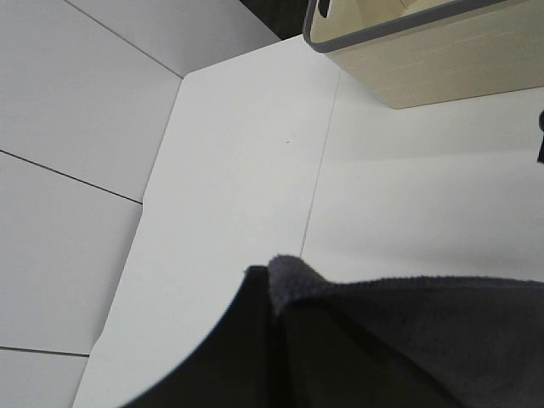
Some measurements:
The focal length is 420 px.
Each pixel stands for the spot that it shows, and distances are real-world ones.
The spot at pixel [50, 326] lies at a distance from the spot at pixel [497, 52] of about 107 cm.
Seen from the camera, the spot at pixel [247, 342] lies at a depth of 8 cm.
The estimated depth of the spot at pixel [497, 52] from the camera is 51 cm.
The camera is separated from the spot at pixel [217, 203] by 94 cm.
